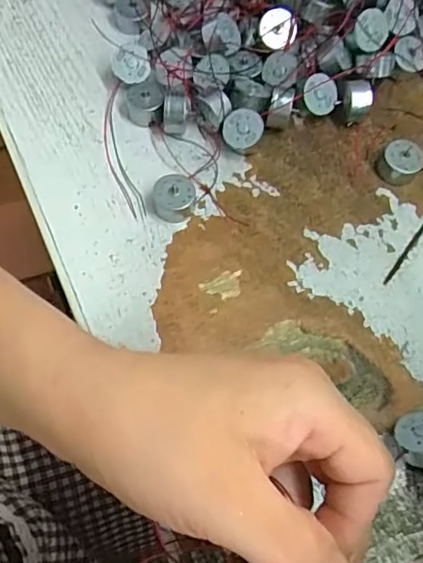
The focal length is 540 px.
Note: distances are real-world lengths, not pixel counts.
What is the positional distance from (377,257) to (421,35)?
156 millimetres

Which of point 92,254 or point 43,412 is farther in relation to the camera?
point 92,254

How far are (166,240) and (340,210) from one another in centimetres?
10.2

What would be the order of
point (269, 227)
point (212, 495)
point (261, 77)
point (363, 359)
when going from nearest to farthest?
point (212, 495) < point (363, 359) < point (269, 227) < point (261, 77)

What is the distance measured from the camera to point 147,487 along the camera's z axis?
0.158 metres

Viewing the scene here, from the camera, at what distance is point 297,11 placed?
343 mm

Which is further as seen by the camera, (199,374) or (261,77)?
(261,77)

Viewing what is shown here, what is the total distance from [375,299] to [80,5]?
279 millimetres

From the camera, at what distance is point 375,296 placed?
296 mm

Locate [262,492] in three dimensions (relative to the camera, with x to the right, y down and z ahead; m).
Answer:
(0.015, 0.062, 0.156)

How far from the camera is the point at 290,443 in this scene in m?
0.169

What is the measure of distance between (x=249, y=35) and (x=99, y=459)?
0.947 ft

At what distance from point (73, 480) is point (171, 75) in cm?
30.1

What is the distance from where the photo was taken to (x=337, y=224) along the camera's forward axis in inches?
12.38

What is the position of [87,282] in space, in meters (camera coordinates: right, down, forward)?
(-0.066, 0.001, 0.288)

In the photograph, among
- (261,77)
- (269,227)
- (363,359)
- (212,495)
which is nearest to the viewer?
(212,495)

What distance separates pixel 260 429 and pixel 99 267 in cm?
15.7

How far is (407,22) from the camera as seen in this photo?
0.352m

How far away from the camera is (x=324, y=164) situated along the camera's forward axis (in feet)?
1.096

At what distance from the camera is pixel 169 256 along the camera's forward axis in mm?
300

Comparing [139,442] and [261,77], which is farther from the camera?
[261,77]

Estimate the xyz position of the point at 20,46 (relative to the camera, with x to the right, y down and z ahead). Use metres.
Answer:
(-0.125, -0.154, 0.361)

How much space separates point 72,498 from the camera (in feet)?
1.342
